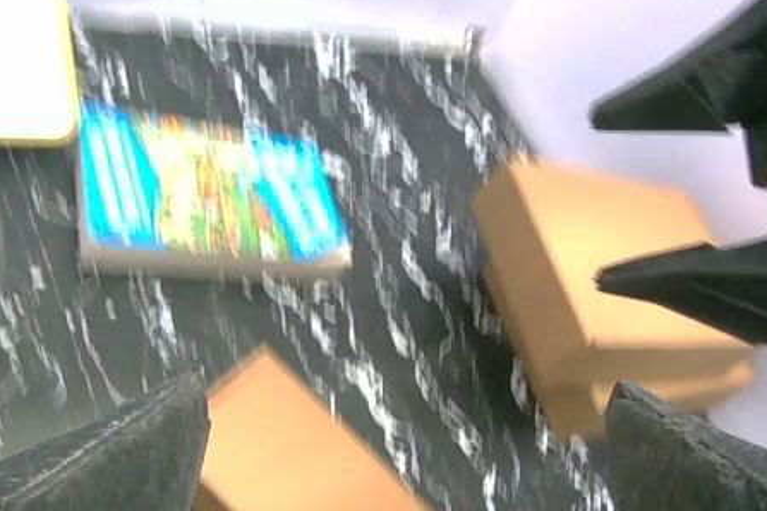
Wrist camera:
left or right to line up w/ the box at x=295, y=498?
Left, judging by the image.
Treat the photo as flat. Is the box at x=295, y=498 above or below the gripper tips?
In the photo, the box at x=295, y=498 is below the gripper tips.
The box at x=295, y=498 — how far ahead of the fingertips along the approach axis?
0.088 metres from the fingertips.
